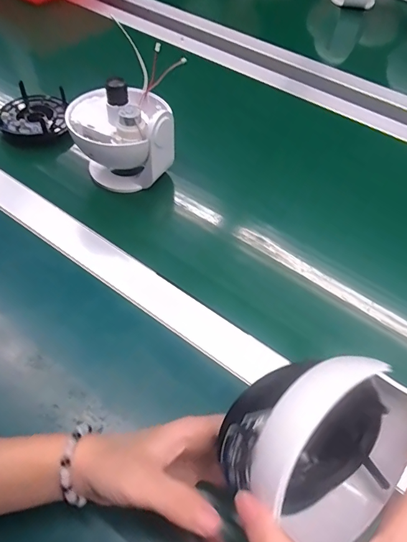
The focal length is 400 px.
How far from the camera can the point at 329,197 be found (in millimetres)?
566

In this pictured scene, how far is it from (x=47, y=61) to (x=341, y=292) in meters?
0.928

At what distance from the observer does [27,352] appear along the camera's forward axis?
361mm

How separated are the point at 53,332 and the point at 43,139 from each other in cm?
28.1

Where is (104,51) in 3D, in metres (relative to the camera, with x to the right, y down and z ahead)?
(-0.249, -0.556, 1.015)

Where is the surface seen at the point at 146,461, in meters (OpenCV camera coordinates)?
(-0.033, 0.109, 0.230)

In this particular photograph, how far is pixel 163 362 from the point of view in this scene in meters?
0.363

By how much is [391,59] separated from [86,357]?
0.894 metres

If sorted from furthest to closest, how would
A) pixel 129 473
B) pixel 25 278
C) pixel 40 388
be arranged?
pixel 25 278 > pixel 40 388 > pixel 129 473

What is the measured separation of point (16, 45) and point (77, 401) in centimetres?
87.2

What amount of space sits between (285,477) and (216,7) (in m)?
1.453

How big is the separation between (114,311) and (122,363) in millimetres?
53

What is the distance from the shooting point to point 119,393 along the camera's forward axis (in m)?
0.343

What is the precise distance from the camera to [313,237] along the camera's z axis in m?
0.583

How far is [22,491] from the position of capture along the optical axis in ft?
0.824

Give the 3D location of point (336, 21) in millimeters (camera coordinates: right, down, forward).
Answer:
(284, -535, 859)

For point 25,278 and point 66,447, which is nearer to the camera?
point 66,447

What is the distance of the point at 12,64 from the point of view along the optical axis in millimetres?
907

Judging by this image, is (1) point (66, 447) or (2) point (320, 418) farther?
(1) point (66, 447)

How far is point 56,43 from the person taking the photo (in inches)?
36.78

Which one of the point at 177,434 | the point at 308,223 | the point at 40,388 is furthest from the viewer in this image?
the point at 308,223

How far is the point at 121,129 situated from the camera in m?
0.423

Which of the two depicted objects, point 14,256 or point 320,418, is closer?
point 320,418
